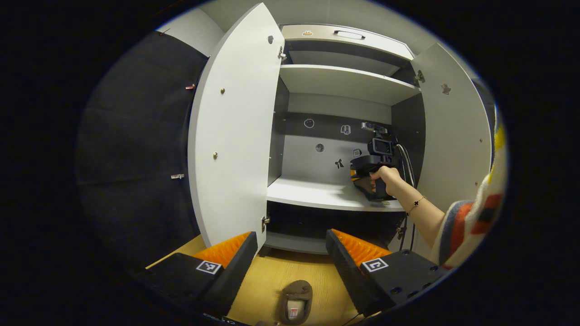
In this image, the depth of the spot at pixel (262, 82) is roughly 26 cm.
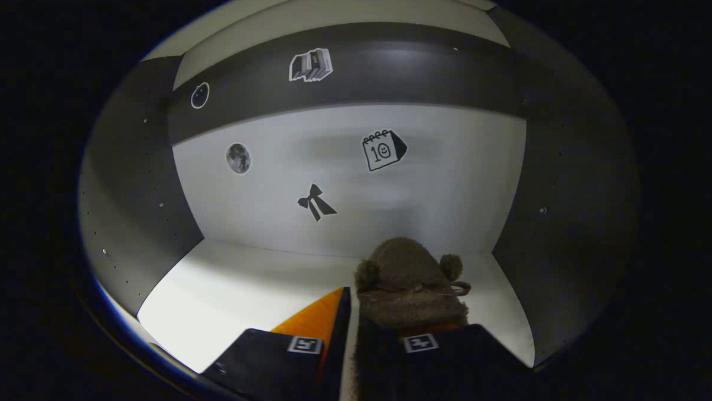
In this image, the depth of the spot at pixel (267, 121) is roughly 17 cm.
